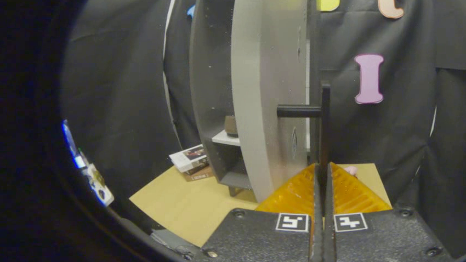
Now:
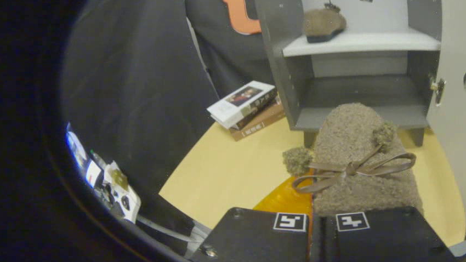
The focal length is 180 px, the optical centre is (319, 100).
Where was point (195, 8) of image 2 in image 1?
[170, 67]
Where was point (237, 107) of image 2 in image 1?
[190, 160]
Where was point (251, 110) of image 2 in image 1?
[199, 164]
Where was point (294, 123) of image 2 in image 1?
[219, 180]
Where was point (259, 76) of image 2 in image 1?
hidden
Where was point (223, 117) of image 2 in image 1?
[179, 164]
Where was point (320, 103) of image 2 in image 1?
[240, 168]
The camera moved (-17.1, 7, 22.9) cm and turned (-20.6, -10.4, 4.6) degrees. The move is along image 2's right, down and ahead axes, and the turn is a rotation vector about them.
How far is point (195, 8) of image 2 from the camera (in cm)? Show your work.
In image 1: (170, 67)
Lens distortion: too large to triangulate
Depth ~ 65.3 cm
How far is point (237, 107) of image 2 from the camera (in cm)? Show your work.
In image 1: (190, 160)
Lens distortion: too large to triangulate
Depth ~ 55.7 cm
